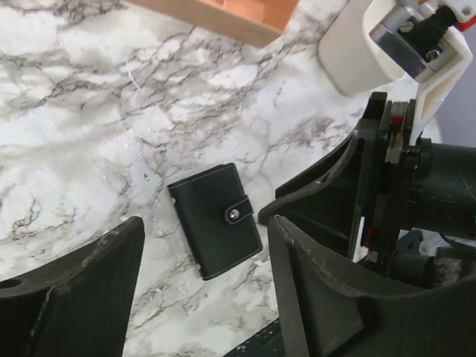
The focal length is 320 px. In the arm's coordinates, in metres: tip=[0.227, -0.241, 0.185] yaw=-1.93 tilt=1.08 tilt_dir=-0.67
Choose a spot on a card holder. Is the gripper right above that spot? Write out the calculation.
Card holder: at (212, 204)
Going straight down, the gripper lands at: (118, 222)
Offset right in the picture: about 0.091 m
Offset up in the picture: about 0.018 m
Picture right, in the arm's axes = (cos(yaw), sin(yaw)) = (cos(-1.93), sin(-1.93)) = (-0.352, -0.936)
Picture up, in the arm's axes = (-sin(yaw), cos(yaw)) = (0.936, -0.352)
Move = offset right * picture right + offset up * picture up = 0.091 * (-0.352, -0.936) + 0.018 * (0.936, -0.352) = (-0.015, -0.092) m
Target = tip + move = (0.227, -0.241) + (-0.015, -0.092) = (0.212, -0.333) m
Distance to move = sqrt((-0.015)^2 + (-0.092)^2) = 0.093 m
Lined up (within 0.02 m)? 0.093 >= 0.02, so no
